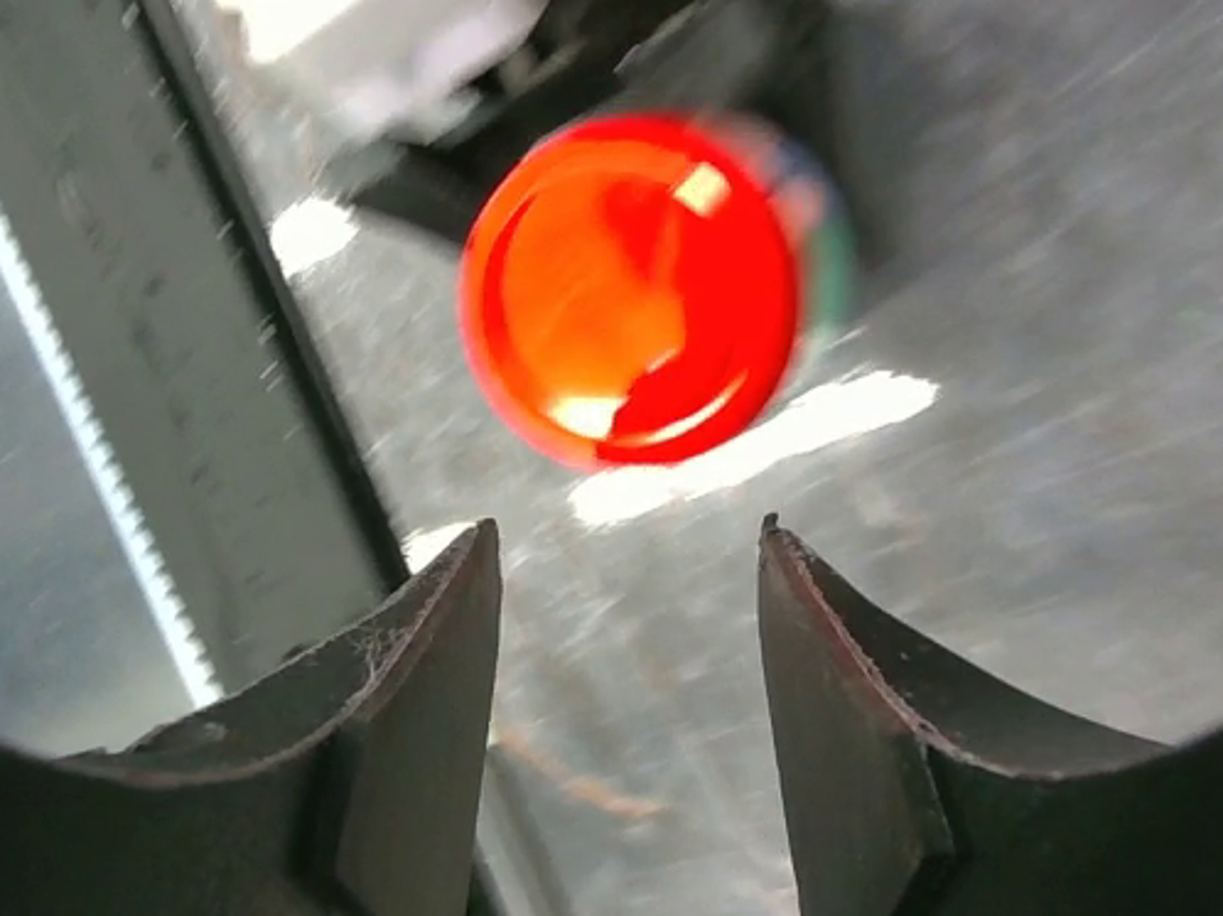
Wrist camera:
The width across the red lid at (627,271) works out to 6.2 centimetres.
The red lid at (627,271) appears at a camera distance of 17.3 centimetres.
